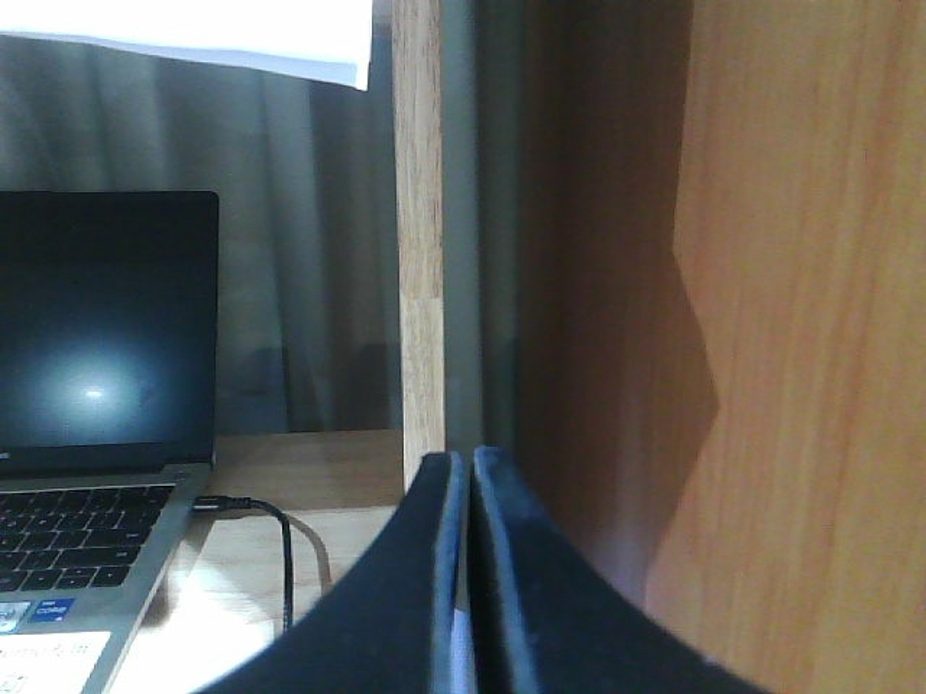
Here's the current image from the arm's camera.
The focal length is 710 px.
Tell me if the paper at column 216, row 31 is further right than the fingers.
no
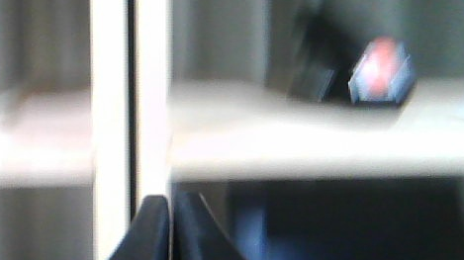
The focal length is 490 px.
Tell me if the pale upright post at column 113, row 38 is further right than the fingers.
no
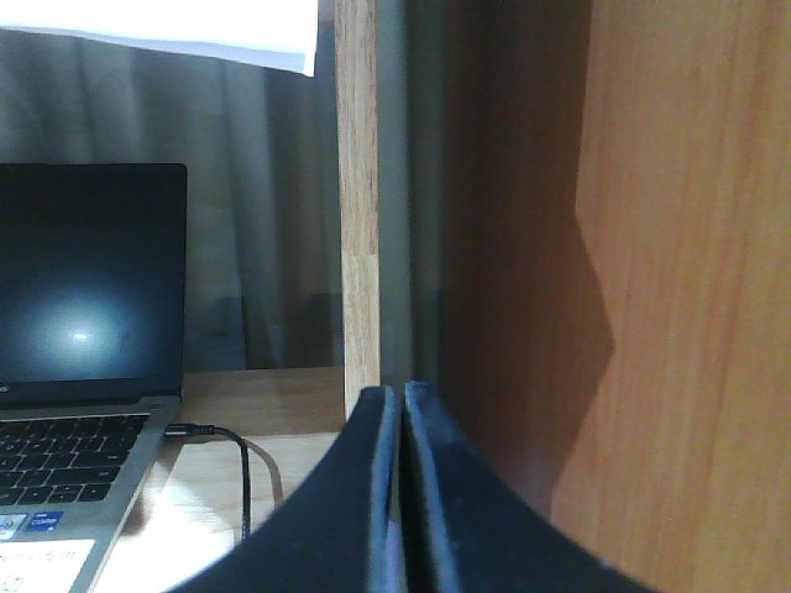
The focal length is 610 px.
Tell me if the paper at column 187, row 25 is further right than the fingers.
no
